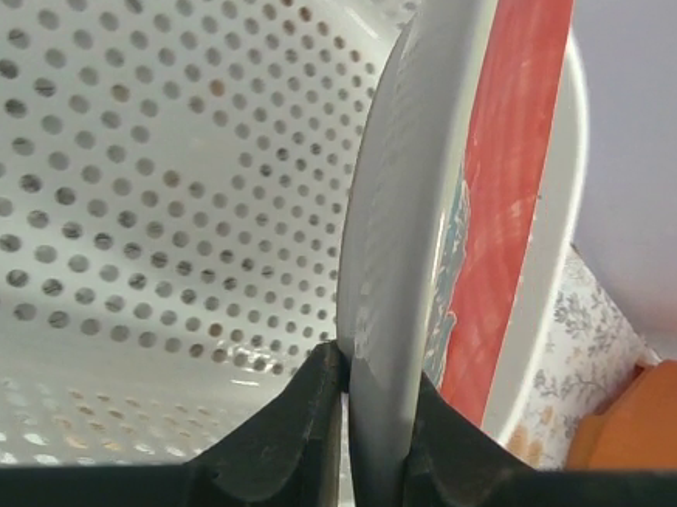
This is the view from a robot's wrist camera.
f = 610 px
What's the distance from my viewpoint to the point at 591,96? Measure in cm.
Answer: In camera coordinates, the point at 591,96 has a depth of 36.4cm.
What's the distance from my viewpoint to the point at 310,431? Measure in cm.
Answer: In camera coordinates, the point at 310,431 has a depth of 9.0cm.
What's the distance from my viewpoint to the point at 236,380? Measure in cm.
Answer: In camera coordinates, the point at 236,380 has a depth of 27.9cm.
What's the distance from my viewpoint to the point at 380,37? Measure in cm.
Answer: In camera coordinates, the point at 380,37 has a depth of 30.0cm.
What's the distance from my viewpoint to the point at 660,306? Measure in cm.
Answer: In camera coordinates, the point at 660,306 has a depth of 60.3cm.
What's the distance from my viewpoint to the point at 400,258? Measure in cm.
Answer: In camera coordinates, the point at 400,258 has a depth of 10.2cm.
